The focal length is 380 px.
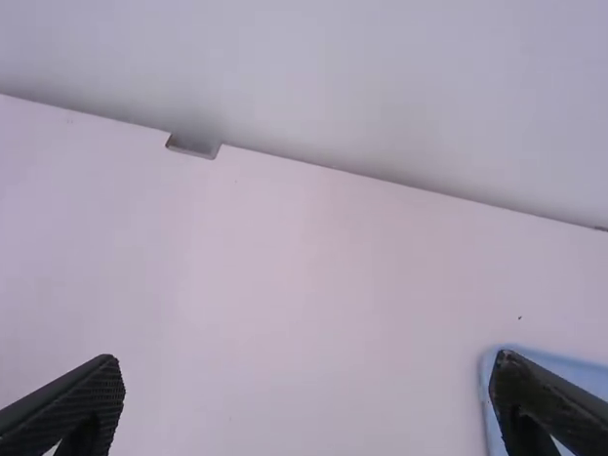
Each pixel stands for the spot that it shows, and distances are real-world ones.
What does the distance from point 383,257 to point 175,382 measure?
24.7 centimetres

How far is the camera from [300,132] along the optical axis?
49.2 cm

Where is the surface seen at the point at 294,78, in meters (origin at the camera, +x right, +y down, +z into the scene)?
(-0.011, -0.169, 0.435)

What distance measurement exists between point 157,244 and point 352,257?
0.208 meters

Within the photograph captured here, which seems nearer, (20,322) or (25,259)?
(20,322)

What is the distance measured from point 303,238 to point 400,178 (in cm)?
18.1

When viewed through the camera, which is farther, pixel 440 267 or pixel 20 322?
pixel 440 267

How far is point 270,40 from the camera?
1.326 feet

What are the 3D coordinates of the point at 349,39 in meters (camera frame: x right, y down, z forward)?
(0.047, -0.192, 0.390)

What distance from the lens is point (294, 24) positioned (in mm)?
388

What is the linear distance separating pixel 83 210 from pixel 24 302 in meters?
0.109

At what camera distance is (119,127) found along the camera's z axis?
19.09 inches

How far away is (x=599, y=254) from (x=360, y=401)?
0.383 metres

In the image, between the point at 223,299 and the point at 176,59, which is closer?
the point at 223,299

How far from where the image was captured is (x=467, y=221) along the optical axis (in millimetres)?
485

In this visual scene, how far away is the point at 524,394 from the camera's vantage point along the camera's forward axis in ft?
0.260

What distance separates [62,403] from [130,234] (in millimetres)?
352

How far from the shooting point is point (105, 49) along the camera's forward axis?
17.48 inches

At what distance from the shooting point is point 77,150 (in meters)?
0.452

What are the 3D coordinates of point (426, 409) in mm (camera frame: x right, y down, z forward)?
(111, 163, 340)

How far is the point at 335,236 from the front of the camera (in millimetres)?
437

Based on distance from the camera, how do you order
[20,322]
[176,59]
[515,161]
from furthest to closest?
1. [515,161]
2. [176,59]
3. [20,322]

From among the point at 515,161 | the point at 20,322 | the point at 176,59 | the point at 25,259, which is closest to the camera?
the point at 20,322
